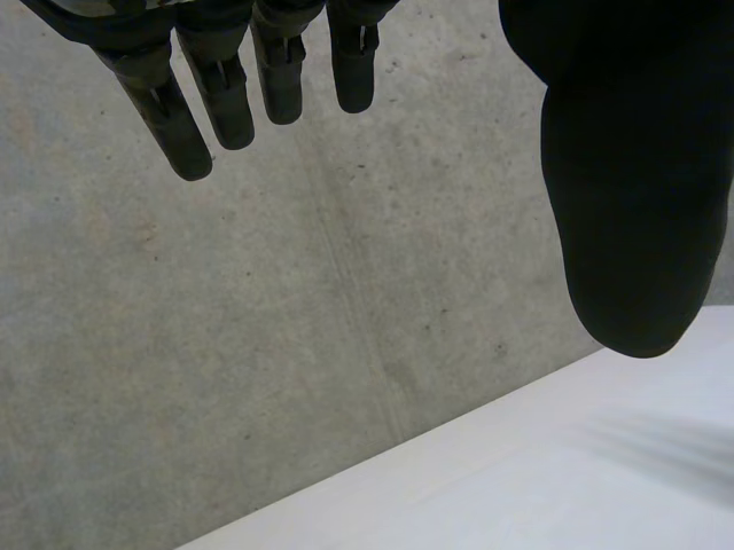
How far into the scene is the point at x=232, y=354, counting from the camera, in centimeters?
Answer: 62.8
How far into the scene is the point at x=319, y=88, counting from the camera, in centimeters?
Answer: 68.9
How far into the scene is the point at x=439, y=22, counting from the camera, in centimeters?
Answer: 75.7
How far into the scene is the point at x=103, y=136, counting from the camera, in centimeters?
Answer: 59.7
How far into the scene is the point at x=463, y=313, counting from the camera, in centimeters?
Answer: 73.7
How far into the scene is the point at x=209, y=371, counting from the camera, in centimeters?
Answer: 61.8
